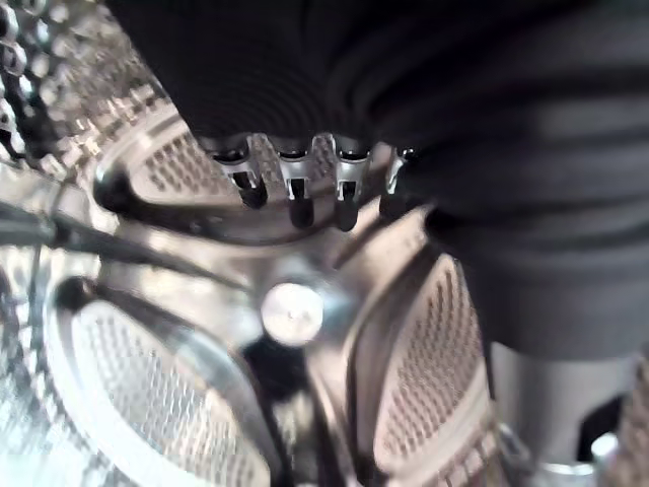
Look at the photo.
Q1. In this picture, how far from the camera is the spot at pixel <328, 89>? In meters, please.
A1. 0.075 m

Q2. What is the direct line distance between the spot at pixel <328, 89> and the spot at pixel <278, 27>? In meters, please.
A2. 0.017 m

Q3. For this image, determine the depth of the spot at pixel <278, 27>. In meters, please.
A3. 0.061 m

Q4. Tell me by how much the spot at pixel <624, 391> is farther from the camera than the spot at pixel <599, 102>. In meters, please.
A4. 0.022 m

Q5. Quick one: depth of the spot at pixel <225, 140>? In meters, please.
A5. 0.099 m

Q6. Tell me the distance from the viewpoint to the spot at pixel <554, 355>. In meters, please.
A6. 0.062 m

